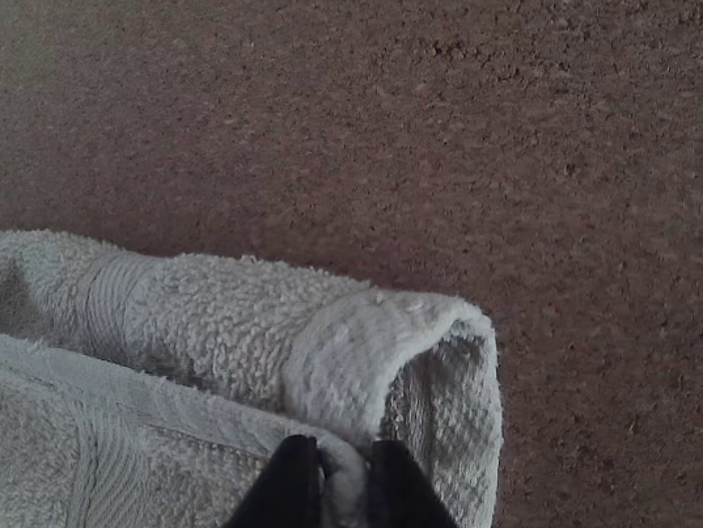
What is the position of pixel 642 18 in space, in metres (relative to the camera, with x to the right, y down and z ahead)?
(0.053, -0.046, 0.116)

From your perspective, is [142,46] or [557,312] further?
[142,46]

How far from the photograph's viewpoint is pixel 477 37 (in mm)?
132

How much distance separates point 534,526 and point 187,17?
0.14 metres

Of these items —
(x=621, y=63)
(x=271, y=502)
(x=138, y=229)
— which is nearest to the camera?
(x=271, y=502)

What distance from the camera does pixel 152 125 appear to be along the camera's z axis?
0.577 feet

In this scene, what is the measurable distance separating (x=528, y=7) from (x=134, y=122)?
106 millimetres

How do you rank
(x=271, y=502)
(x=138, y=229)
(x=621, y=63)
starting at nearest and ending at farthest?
(x=271, y=502), (x=621, y=63), (x=138, y=229)

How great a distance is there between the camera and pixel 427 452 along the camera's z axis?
5.18 inches

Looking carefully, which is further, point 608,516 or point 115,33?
point 115,33

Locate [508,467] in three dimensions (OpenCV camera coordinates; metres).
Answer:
(0.030, 0.038, 0.130)

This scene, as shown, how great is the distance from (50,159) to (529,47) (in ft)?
0.47

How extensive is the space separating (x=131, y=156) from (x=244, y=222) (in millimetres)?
43

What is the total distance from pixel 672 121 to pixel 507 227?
3.8 centimetres

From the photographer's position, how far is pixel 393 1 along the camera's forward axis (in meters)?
0.14

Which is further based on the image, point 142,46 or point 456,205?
point 142,46

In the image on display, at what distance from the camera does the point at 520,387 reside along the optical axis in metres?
0.13

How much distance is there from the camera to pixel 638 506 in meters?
0.12

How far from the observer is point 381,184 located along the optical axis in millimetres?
143

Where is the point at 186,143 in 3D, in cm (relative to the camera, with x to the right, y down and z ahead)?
(-4.0, -2.9, 16.9)

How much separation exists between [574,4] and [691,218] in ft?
0.15

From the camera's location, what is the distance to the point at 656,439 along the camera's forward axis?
0.12 meters

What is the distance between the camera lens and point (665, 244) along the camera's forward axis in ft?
0.38
